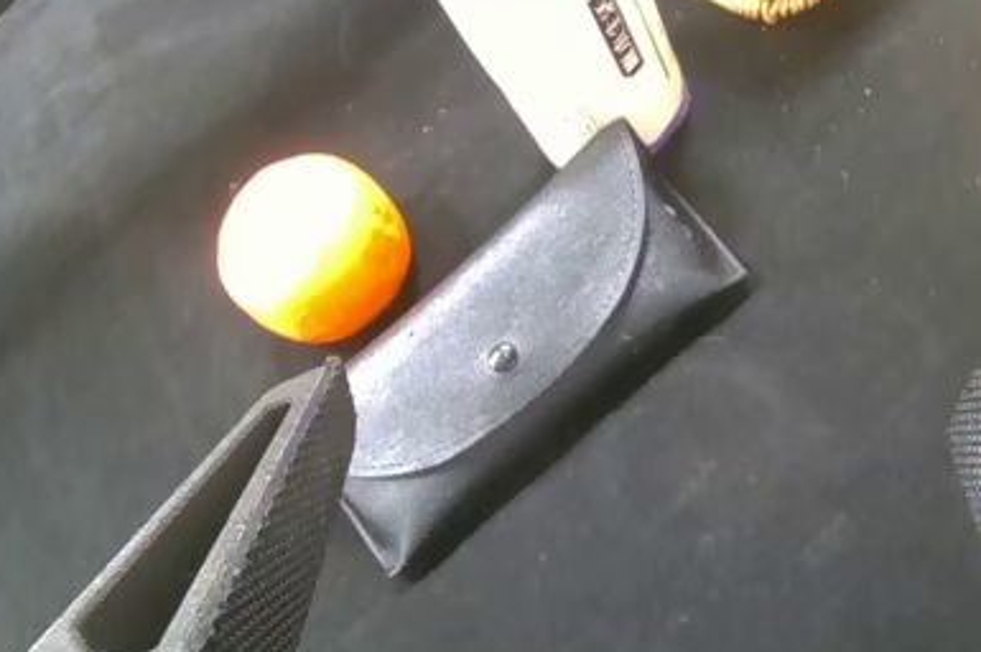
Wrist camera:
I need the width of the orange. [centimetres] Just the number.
7.4
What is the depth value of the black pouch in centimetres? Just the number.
27.4
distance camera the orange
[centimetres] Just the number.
31.4
